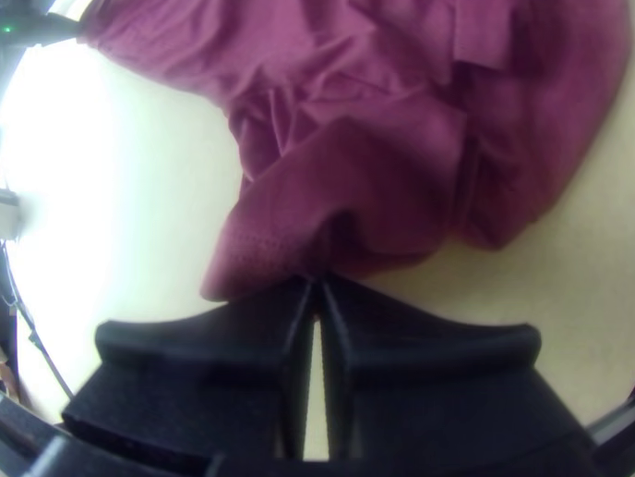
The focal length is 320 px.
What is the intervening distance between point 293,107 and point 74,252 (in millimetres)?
260

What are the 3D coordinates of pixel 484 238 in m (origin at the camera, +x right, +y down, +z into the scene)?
(0.079, 0.002, 0.137)

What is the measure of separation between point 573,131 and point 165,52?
312mm

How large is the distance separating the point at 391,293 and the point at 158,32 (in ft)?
0.995

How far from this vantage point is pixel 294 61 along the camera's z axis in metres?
0.163

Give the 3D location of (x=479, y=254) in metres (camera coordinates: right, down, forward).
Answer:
(0.079, 0.010, 0.142)

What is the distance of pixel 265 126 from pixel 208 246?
82 mm

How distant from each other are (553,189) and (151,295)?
259 mm

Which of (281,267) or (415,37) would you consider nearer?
(281,267)

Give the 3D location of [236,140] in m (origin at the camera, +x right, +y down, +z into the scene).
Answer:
(-0.048, -0.057, 0.178)

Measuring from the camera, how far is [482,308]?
140 millimetres

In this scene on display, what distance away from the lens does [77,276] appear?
0.793 feet

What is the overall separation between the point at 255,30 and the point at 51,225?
1.010 feet

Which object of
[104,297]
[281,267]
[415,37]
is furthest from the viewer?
[104,297]

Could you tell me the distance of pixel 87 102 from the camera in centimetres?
26.5

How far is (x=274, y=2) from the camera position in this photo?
0.190 m

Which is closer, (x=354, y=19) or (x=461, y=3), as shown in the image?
(x=461, y=3)

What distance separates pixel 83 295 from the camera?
0.237 metres

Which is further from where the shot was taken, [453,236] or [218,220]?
[218,220]

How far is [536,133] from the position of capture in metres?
0.129

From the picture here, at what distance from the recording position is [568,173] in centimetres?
12.5

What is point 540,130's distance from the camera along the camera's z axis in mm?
128

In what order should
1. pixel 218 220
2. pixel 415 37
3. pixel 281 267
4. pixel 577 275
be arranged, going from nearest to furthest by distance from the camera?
pixel 281 267 < pixel 577 275 < pixel 415 37 < pixel 218 220
